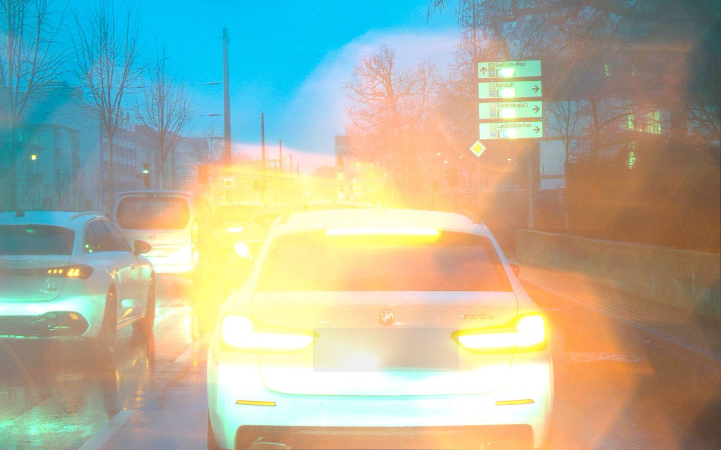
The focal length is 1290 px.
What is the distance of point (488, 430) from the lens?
6087 mm

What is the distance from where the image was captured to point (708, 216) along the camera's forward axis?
19.8m

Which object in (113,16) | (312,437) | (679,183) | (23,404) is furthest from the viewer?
(113,16)

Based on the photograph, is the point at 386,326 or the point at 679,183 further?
the point at 679,183

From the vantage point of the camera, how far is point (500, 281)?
6194 millimetres

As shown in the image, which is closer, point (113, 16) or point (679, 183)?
point (679, 183)

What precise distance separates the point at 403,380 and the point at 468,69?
37.9m

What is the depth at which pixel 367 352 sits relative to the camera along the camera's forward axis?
614cm

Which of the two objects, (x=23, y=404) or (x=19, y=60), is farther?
(x=19, y=60)

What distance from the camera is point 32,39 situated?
23832mm

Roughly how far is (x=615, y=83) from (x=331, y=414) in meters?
30.5

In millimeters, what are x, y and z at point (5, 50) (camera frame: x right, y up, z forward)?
(-6509, 3114, 23757)

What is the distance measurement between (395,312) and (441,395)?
45 centimetres

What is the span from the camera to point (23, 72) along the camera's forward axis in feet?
78.5

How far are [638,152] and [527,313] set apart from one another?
2408 centimetres

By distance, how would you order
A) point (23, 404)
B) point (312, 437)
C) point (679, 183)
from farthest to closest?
point (679, 183)
point (23, 404)
point (312, 437)

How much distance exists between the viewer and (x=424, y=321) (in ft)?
20.1

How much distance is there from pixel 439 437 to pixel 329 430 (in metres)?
0.52

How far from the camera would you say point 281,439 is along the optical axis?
6.08m

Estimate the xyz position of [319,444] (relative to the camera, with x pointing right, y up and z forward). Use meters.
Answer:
(-0.18, -1.05, 6.09)

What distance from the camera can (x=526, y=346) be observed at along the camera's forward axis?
6.15 meters

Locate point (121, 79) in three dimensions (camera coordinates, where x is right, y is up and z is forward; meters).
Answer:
(-6.33, 3.74, 34.35)

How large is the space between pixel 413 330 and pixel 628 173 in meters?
23.8
